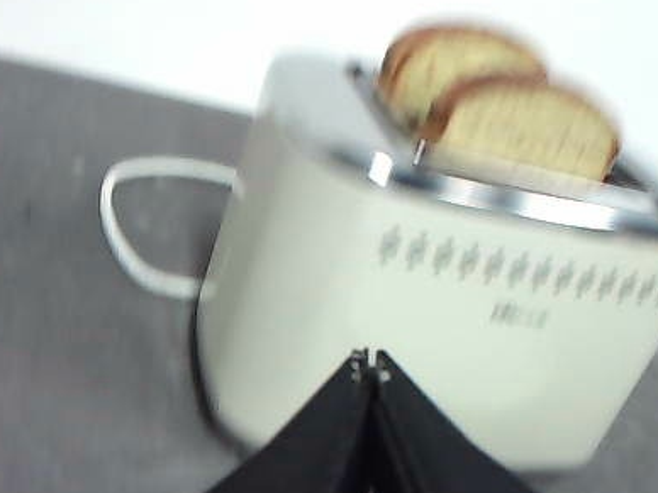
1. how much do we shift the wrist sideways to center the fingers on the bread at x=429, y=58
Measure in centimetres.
3.2 cm right
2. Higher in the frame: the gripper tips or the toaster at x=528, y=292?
the toaster at x=528, y=292
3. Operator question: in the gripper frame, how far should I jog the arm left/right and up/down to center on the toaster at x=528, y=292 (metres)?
0.078 m right, 0.092 m down
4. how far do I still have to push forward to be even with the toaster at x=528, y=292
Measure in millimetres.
224 mm
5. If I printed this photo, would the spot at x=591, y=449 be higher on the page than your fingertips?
no
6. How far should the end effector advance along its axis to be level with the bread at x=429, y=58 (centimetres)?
28.8 cm
